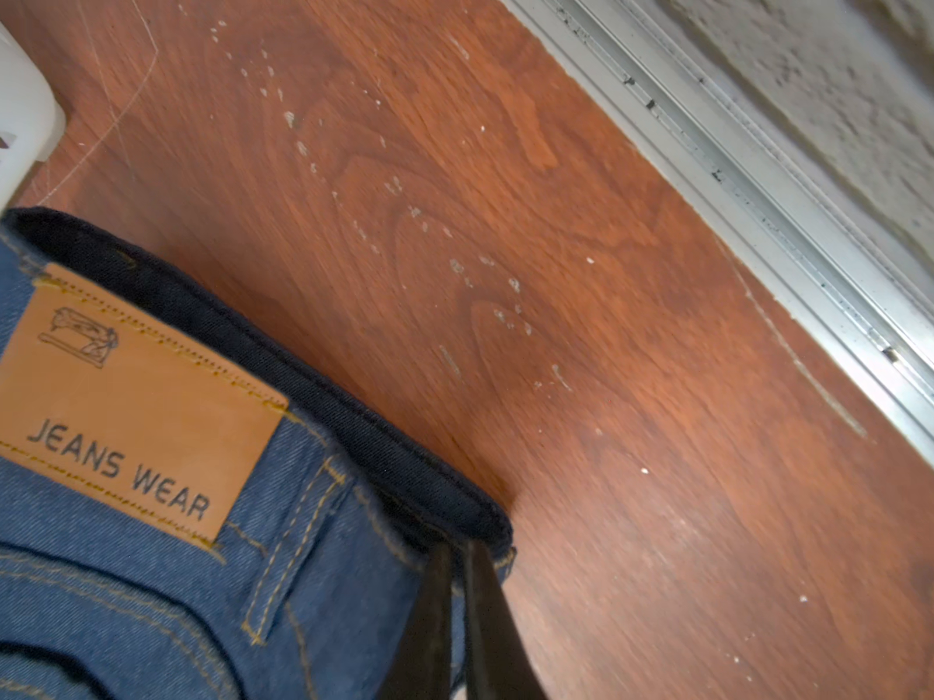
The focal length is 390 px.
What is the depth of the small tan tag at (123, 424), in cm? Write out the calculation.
True size ≈ 5.3 cm
Edges: (90, 497), (168, 326)
Size in the image = sqrt((168 - 90)^2 + (497 - 326)^2) = 188 px
Distance = focal length * true size / size in the image = 390 * 5.3 / 188 = 11.0 cm
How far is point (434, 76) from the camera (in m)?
0.127
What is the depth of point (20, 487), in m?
0.112
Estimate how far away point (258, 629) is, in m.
0.121
